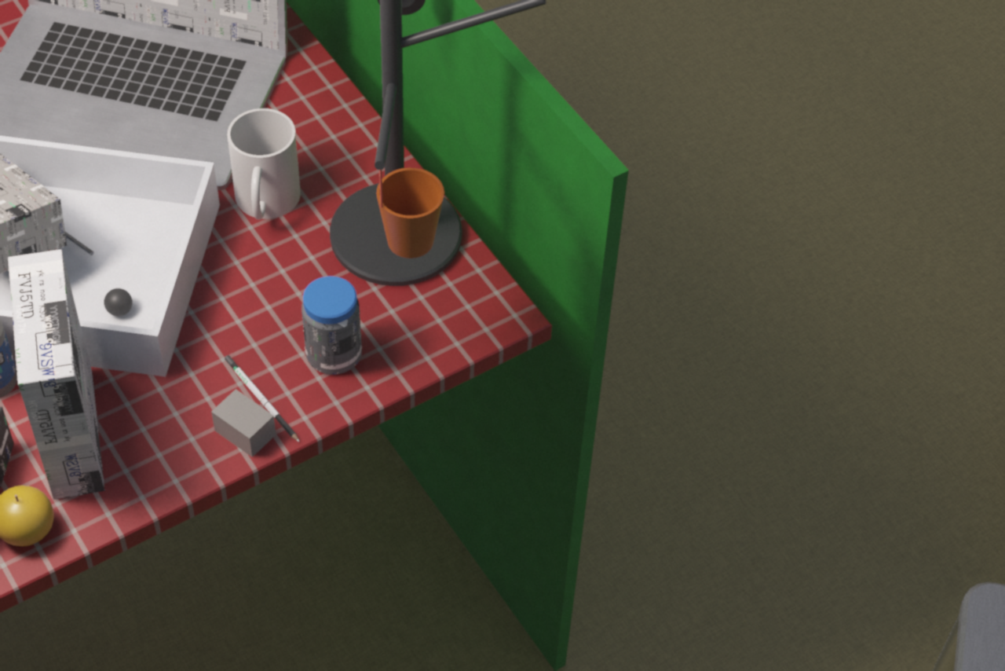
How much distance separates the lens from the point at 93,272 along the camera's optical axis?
2125 millimetres

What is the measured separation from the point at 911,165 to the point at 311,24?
1.447 metres

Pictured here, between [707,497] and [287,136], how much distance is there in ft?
3.876

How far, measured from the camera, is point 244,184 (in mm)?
2147

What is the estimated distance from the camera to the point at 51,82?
7.535 feet

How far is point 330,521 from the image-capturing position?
2996mm

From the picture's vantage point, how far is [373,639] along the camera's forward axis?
286.6 centimetres

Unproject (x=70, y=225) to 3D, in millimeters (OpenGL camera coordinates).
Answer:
(-515, 131, -2167)

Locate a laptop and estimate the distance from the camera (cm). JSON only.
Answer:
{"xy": [141, 74], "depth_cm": 231.1}

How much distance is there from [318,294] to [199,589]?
1071mm

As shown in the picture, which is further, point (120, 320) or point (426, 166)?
point (426, 166)

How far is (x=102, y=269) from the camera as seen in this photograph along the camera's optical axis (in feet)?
6.982

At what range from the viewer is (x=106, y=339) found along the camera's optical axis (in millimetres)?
1999

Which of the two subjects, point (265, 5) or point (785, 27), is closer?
point (265, 5)

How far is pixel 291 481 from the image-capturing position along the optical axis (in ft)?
9.977

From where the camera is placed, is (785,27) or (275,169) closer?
(275,169)

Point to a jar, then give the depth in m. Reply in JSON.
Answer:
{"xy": [331, 325], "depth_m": 1.977}

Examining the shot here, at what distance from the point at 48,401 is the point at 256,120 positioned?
1.658 feet

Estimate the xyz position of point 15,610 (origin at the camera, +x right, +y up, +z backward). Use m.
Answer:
(-0.772, -0.435, -2.878)
